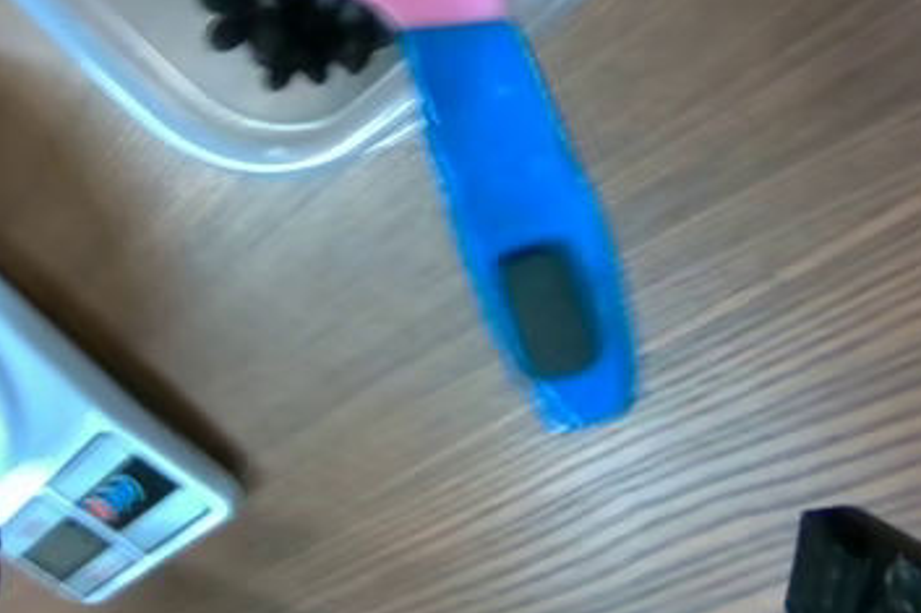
Q: If a crop mistakenly cut the part of the white scale at (110, 494) out of the photo, which half was removed, right or left? Return JSON.
A: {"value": "left"}
Q: Measuring sideways from the white scale at (110, 494), which edge of the frame, right or left, could a ruler reach in the shortest distance? Return JSON.
A: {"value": "left"}
